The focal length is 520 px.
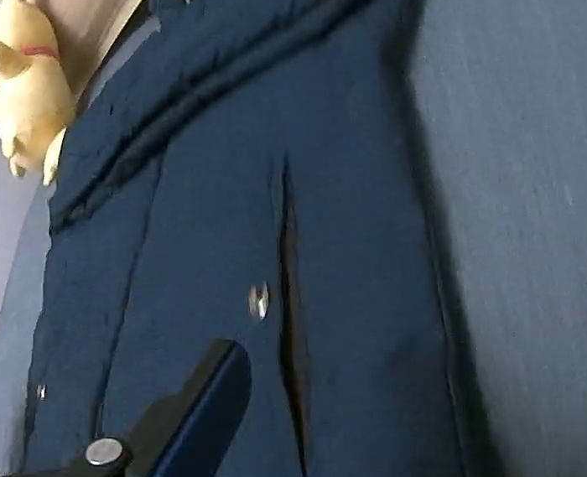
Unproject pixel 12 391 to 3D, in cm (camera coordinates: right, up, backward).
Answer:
(-35.0, -18.3, -55.0)

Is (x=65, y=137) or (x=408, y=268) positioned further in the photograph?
(x=65, y=137)

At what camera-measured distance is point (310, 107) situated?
282 millimetres

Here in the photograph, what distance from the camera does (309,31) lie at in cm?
33.0

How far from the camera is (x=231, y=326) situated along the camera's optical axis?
244mm

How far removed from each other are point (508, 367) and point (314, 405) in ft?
0.24

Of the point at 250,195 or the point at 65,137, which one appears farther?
the point at 65,137

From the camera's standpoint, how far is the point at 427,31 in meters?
0.26

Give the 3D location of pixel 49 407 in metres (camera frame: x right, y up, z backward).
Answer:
(-0.209, -0.138, -0.385)

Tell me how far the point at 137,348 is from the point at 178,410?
0.22m

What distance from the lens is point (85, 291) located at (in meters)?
0.42

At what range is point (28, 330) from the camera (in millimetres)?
576

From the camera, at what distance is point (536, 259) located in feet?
0.56

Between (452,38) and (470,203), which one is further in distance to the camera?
(452,38)

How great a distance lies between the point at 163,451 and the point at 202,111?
0.35m

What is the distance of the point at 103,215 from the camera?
1.572 feet

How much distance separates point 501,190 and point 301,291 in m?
0.09
